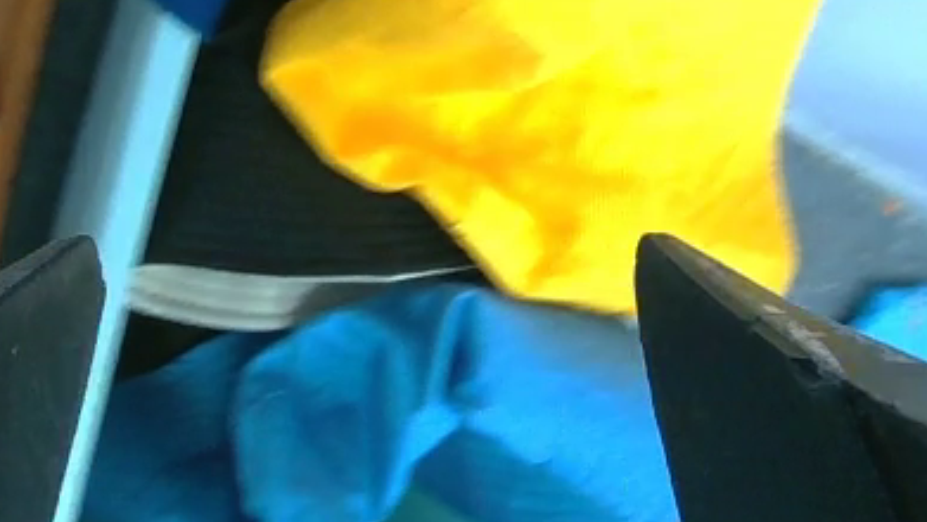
If this photo were rotated 90 degrees clockwise, would the black hat end up nearer the top or bottom? Top.
Would lifting the black hat straight up in the picture leave it on the right side of the image? No.
